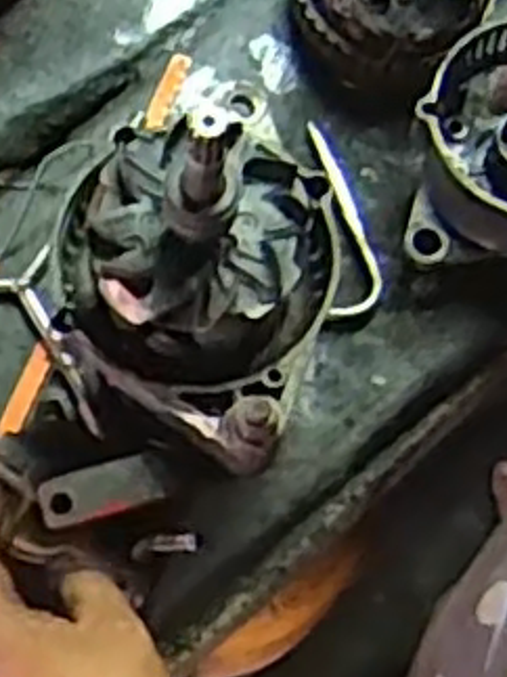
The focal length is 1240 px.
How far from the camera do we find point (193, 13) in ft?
2.687

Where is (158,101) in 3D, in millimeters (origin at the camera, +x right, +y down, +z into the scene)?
(-61, -153, 792)

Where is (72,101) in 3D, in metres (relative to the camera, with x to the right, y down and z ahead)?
(-0.116, -0.152, 0.789)

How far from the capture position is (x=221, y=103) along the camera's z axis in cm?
62.9

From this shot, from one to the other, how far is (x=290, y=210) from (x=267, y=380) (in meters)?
0.078

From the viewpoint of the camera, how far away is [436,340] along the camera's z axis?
754mm

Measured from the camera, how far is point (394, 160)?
31.37 inches

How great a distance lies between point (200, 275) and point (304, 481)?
222 mm

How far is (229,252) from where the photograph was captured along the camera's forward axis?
54.0cm

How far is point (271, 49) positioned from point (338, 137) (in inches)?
2.97

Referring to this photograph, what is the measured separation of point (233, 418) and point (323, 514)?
0.737 feet

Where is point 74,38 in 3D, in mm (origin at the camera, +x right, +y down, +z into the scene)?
(-117, -195, 798)

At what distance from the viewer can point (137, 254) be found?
0.539 meters

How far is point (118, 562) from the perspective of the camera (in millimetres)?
665

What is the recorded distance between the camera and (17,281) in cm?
74.1

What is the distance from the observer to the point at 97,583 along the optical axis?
22.60 inches

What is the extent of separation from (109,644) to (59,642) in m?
0.023
